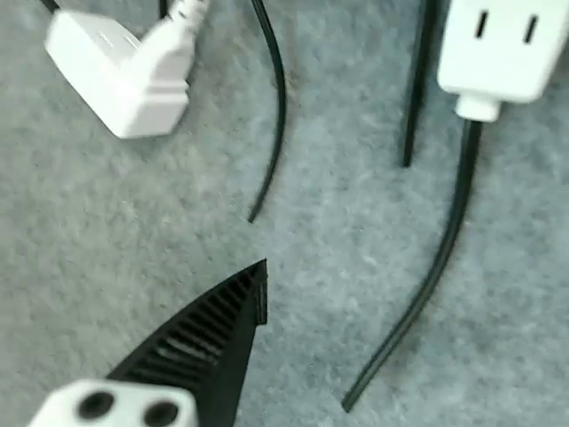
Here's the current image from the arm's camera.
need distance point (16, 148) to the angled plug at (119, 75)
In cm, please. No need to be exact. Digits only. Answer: 12
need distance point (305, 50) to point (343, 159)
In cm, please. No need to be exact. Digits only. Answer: 4
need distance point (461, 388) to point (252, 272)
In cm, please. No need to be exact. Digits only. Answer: 11
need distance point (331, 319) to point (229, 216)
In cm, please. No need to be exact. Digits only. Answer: 6
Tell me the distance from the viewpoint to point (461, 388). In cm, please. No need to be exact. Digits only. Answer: 16
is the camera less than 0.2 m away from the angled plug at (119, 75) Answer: yes
